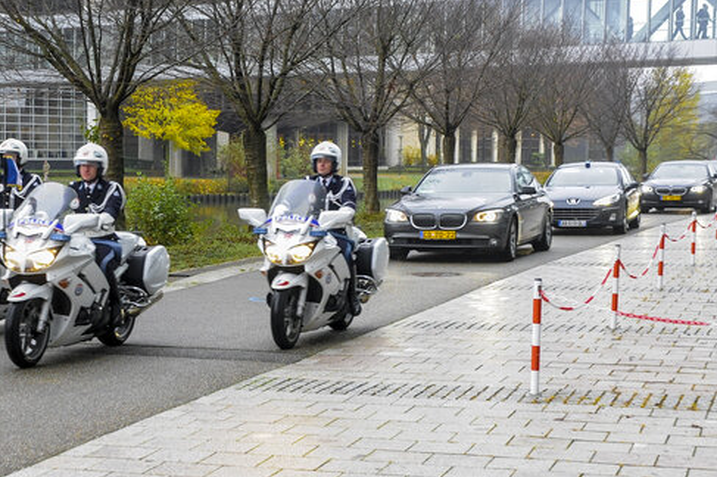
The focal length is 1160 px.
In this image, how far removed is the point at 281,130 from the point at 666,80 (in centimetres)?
2835

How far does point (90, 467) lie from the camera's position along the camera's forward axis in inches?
233

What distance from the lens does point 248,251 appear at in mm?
19839

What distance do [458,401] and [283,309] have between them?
2584mm

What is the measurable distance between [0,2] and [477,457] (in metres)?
14.1

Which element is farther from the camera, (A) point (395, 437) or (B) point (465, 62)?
(B) point (465, 62)

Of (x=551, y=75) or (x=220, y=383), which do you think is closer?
(x=220, y=383)

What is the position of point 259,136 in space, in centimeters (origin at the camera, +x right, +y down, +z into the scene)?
(-204, -212, 2382)

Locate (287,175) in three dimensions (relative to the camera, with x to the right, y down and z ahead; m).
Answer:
(-3.67, -3.24, 59.78)

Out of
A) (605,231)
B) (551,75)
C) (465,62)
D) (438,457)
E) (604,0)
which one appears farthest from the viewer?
(604,0)

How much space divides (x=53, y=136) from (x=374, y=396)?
2778 inches

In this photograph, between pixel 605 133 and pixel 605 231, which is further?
pixel 605 133

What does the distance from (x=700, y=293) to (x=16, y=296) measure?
27.4 ft

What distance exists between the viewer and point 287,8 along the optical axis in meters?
22.8

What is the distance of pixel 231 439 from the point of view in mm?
6552

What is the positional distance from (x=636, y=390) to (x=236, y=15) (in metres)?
14.6

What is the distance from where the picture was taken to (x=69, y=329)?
30.3 ft

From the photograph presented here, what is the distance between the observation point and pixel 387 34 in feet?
90.5

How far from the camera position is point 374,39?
28.0 meters

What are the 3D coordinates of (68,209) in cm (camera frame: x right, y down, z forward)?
(-235, -23, 924)

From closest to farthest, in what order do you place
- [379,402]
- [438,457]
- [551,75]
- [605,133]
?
[438,457] → [379,402] → [551,75] → [605,133]

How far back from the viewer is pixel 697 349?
9.80 meters

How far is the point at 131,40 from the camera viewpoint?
60.9ft
